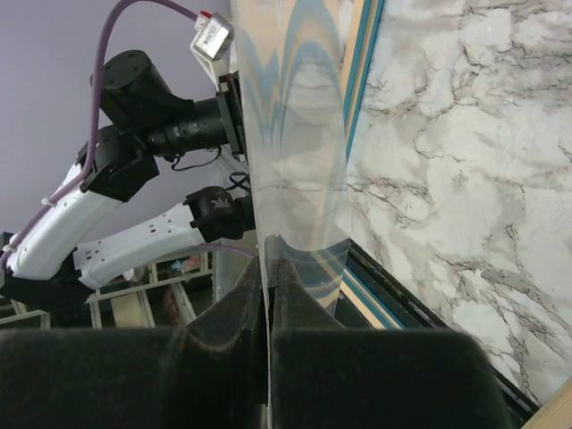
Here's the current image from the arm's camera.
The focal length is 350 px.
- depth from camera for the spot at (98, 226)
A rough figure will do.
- From the lens, the spot at (98, 226) is about 81 centimetres away.
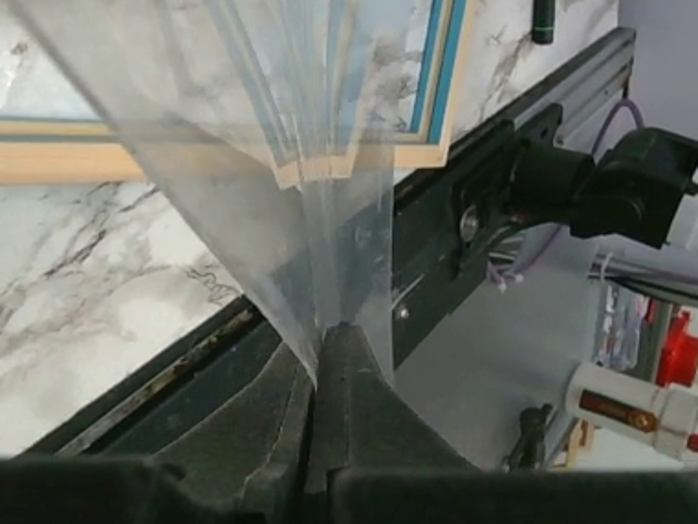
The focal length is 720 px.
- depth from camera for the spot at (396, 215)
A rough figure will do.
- From the lens, the spot at (396, 215) is about 49 centimetres away.
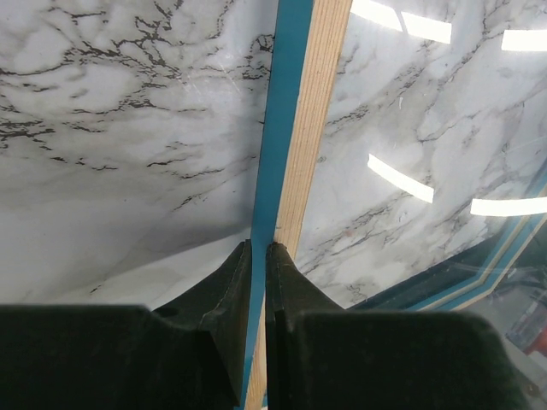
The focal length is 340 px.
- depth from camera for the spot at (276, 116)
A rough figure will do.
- From the lens, the spot at (276, 116) is about 13 centimetres away.
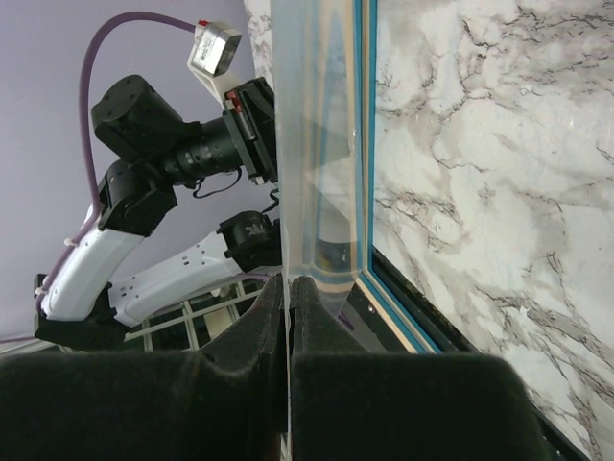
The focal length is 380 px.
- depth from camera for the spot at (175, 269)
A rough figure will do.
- From the lens, the spot at (175, 269) is about 56 centimetres away.
